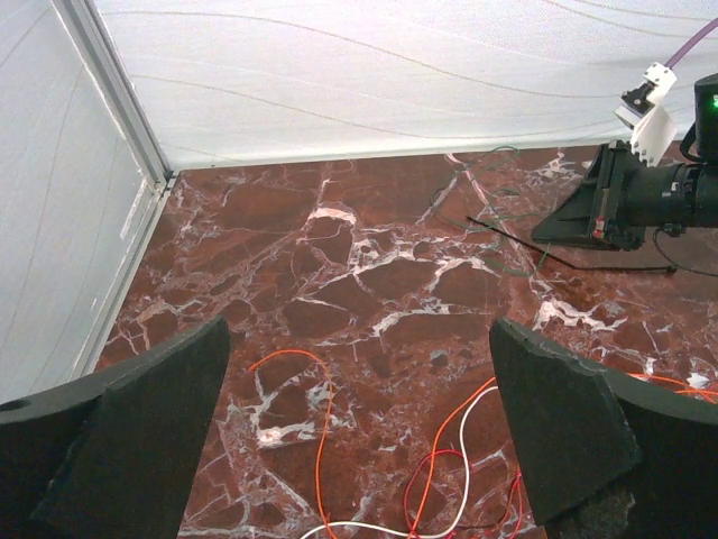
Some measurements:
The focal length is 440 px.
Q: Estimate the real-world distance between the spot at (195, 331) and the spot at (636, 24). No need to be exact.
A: 65 centimeters
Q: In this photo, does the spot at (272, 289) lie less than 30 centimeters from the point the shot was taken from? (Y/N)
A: N
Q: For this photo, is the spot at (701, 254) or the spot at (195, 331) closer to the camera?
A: the spot at (195, 331)
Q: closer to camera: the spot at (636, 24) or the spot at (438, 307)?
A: the spot at (438, 307)
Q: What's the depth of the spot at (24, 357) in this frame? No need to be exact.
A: 42 centimeters
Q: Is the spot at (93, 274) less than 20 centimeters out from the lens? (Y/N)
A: N
